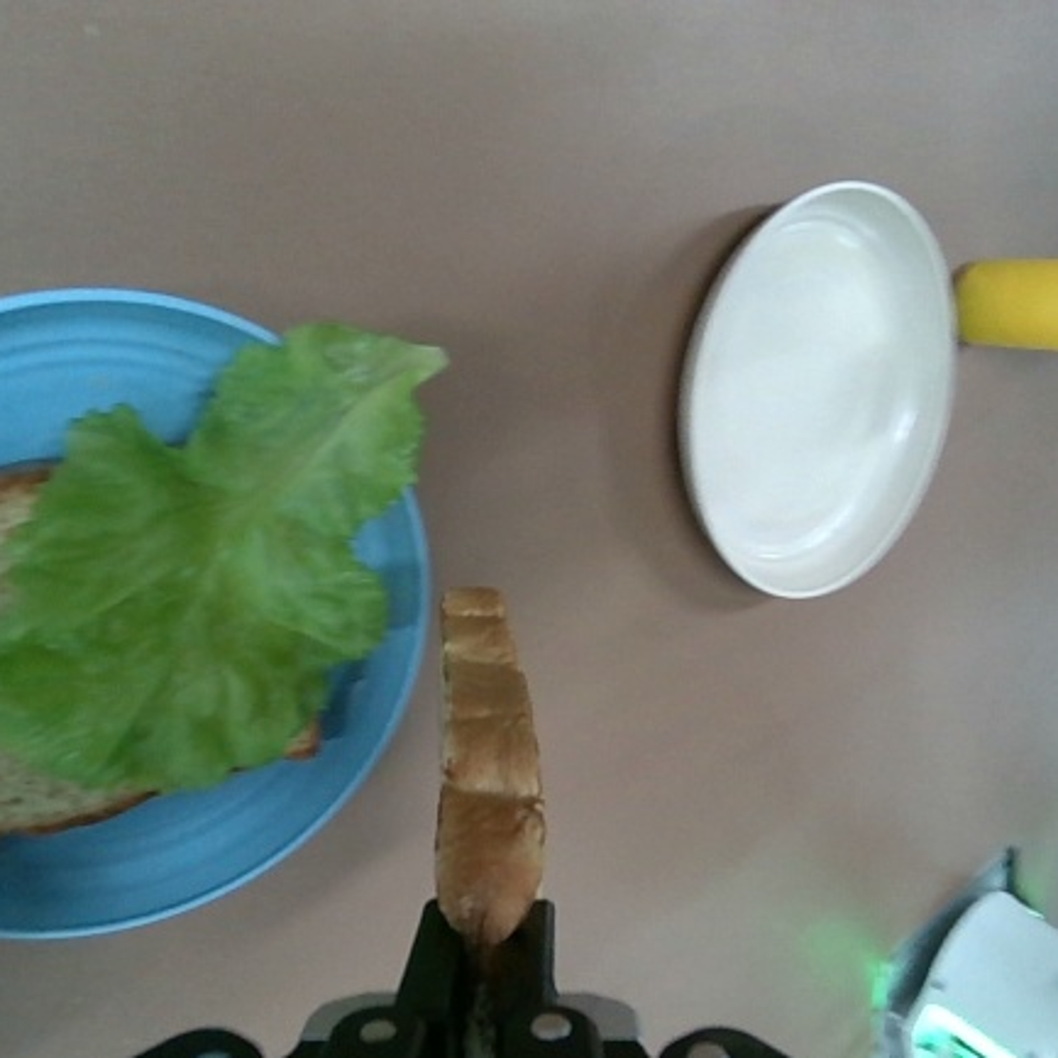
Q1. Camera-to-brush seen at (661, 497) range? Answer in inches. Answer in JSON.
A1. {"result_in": null}

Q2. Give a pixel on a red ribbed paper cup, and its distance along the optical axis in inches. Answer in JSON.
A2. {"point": null, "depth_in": null}

Q3. Does the photo show a lettuce leaf? Answer in JSON.
A3. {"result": true}

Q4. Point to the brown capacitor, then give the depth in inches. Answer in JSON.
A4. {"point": null, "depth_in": null}

